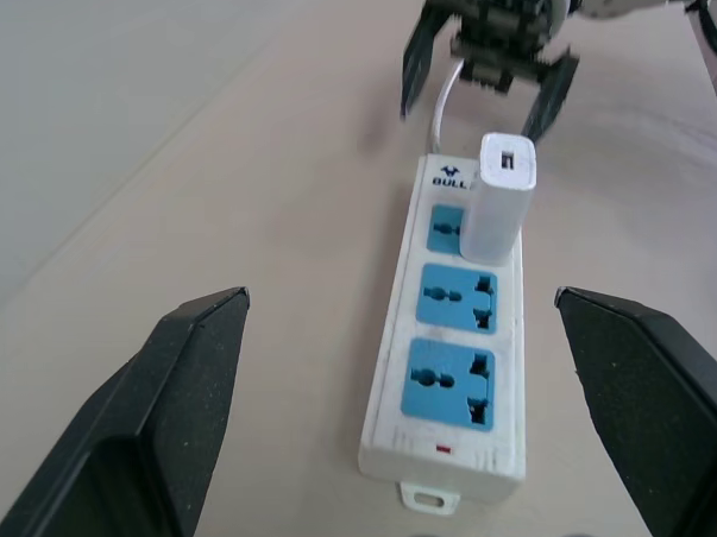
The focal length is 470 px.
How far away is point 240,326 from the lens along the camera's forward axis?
9.8 centimetres

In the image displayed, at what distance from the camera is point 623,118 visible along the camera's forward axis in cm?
37.7

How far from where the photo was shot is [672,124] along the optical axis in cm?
37.2

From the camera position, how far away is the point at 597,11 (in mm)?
330

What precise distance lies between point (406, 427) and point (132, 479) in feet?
0.410

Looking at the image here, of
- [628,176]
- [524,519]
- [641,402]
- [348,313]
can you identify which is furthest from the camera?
[628,176]

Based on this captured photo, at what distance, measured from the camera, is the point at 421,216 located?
24.0 cm

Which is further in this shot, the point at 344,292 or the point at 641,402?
the point at 344,292

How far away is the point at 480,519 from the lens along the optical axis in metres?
0.190

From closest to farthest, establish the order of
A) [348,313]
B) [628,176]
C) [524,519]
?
[524,519] < [348,313] < [628,176]

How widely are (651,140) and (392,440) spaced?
326 mm

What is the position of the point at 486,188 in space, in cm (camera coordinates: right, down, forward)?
(5.2, -3.3, 19.2)

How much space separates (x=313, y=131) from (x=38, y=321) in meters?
0.223

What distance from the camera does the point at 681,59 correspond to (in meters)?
0.445

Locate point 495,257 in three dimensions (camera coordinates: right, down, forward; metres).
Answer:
(0.063, -0.005, 0.216)

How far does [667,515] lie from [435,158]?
0.226m

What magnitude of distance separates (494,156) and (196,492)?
174mm

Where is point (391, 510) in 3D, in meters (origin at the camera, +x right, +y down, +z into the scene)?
(0.014, 0.100, 0.192)

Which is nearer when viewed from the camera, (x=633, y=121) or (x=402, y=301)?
(x=402, y=301)

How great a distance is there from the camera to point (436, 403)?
17.6 cm

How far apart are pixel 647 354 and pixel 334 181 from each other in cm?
27.0

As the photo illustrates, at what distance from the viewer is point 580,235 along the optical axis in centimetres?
29.3

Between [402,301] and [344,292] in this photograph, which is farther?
[344,292]
